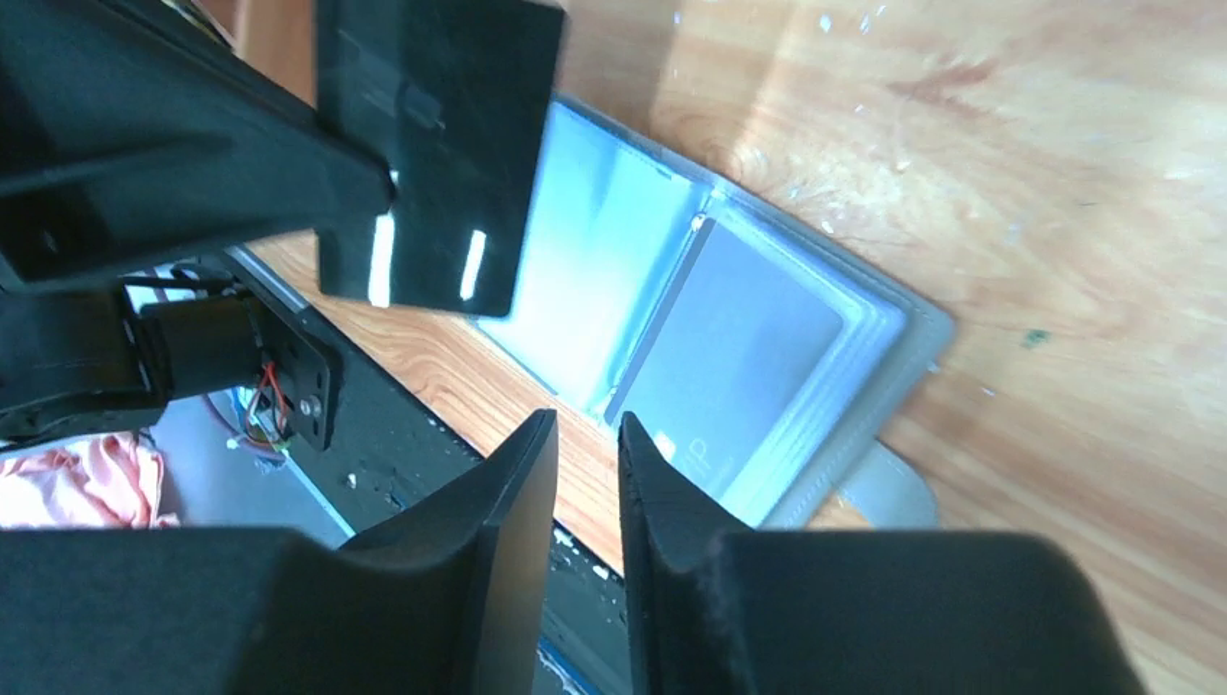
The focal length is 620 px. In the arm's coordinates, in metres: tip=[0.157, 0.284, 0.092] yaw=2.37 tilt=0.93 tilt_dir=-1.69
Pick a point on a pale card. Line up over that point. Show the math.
Pale card: pixel (738, 340)
Going straight down, the gripper lands at: (710, 381)
Error right in the picture: about 0.009 m
Error up in the picture: about 0.013 m
Picture right, in the arm's axes = (cos(yaw), sin(yaw)) = (cos(2.37), sin(2.37)) = (-0.717, 0.697)
Picture up, in the arm's axes = (-sin(yaw), cos(yaw)) = (-0.697, -0.717)
Move = error right * picture right + error up * picture up = 0.009 * (-0.717, 0.697) + 0.013 * (-0.697, -0.717) = (-0.016, -0.003) m
Target = tip + move = (0.157, 0.284) + (-0.016, -0.003) = (0.141, 0.281) m
Length of the move = sqrt((-0.016)^2 + (-0.003)^2) = 0.016 m
Already lined up (within 0.02 m)? 0.016 < 0.02, so yes
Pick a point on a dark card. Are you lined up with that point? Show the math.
Dark card: pixel (436, 145)
Going straight down, the gripper lands at: (710, 381)
Error right in the picture: about -0.033 m
Error up in the picture: about 0.066 m
Picture right, in the arm's axes = (cos(yaw), sin(yaw)) = (cos(2.37), sin(2.37)) = (-0.717, 0.697)
Picture up, in the arm's axes = (-sin(yaw), cos(yaw)) = (-0.697, -0.717)
Move = error right * picture right + error up * picture up = -0.033 * (-0.717, 0.697) + 0.066 * (-0.697, -0.717) = (-0.022, -0.070) m
Target = tip + move = (0.157, 0.284) + (-0.022, -0.070) = (0.135, 0.214) m
Length of the move = sqrt((-0.022)^2 + (-0.070)^2) = 0.073 m
Lined up (within 0.02 m)? 0.073 >= 0.02, so no
